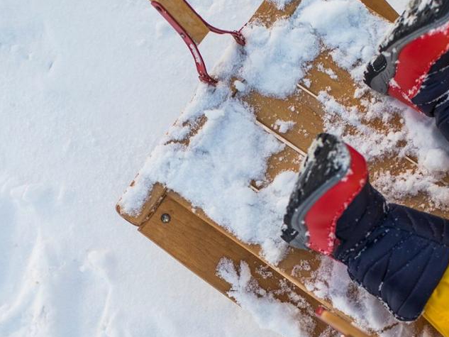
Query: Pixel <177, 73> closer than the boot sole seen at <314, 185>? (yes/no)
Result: No.
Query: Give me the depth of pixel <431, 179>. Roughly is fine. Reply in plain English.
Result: Close to 1.0 metres.
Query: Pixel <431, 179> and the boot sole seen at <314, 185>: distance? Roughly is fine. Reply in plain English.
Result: Close to 0.2 metres.
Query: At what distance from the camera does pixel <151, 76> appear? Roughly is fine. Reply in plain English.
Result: Somewhere near 1.3 metres.
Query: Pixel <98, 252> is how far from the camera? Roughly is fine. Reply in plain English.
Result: Close to 1.2 metres.
